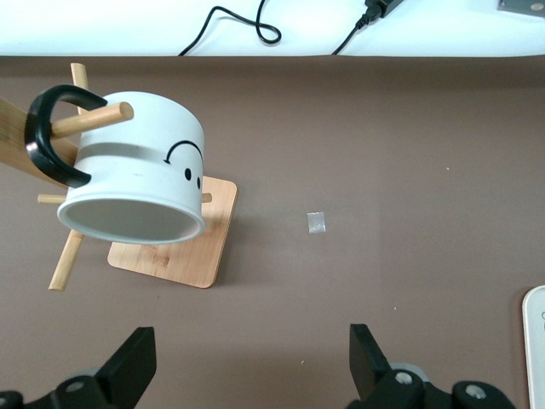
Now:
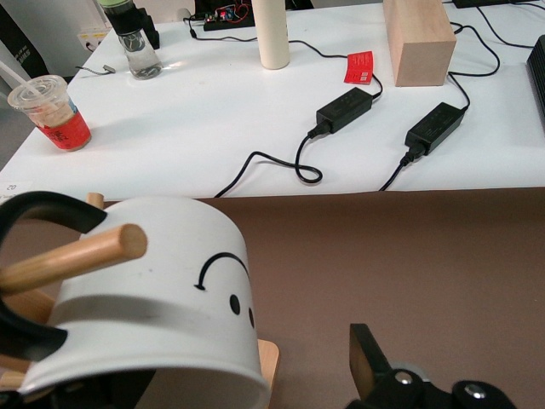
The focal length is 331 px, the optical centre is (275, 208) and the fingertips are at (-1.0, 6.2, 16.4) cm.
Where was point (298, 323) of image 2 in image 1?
[253, 167]
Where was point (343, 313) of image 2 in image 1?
[289, 161]
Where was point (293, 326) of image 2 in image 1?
[249, 170]
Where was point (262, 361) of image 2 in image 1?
[224, 195]
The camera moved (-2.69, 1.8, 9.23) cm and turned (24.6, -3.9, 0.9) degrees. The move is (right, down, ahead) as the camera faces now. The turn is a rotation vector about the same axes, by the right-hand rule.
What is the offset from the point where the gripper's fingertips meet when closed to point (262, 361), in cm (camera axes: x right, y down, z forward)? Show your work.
Same point in image 1: (224, 195)
Lens distortion: small
Corrected for the turn = (224, 195) rotated by (-24.6, 3.9, -0.9) degrees = (245, 344)
Shift in x = 245 - 262 = -17 px
Pixels from centre = 245 - 275 = -30 px
Depth = (focal length · move right - pixels from centre · move ahead) / shift = (331 · (-2.69) - (-30) · 9.23) / (-17) = (-890.39 - (-276.9)) / (-17) = -613.49 / (-17) = 36.1 cm
Right of the camera ≈ -1.4 cm
Down from the camera ≈ 16.9 cm
Offset = (right, down, depth) - fingertips = (-1.4, 16.9, 36.1) - (-1.0, 6.2, 16.4) = (-0.4, 10.7, 19.7) cm
Between the fingers? no
